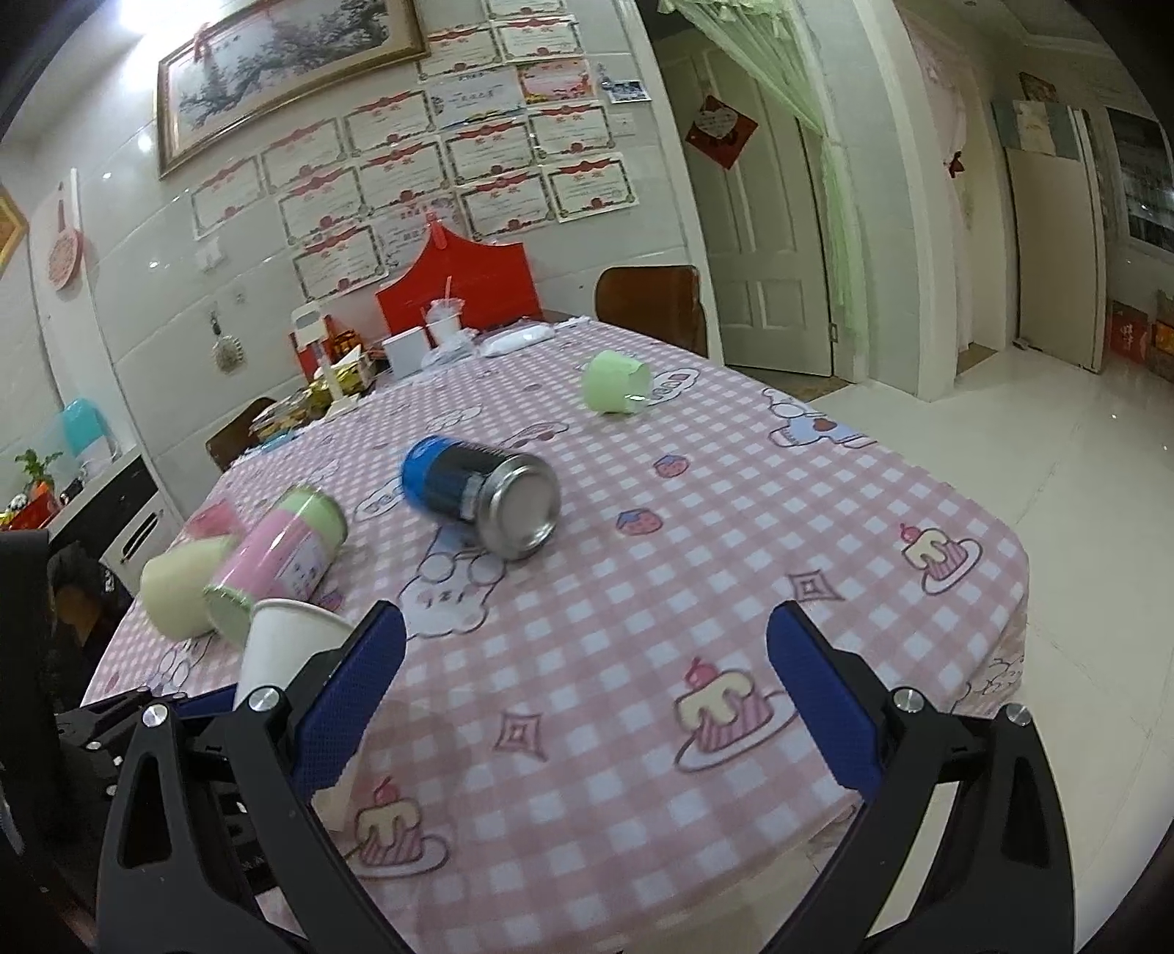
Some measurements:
how wide the blue can is? In millimetres, please. Roughly is fine. Roughly 50 millimetres
Which would the camera see as farther away: the blue can or the white paper cup at column 287, row 630? The blue can
The small fan at column 226, row 352 is how far from the camera? In millimetres, please. Roughly is fine. Roughly 1077 millimetres
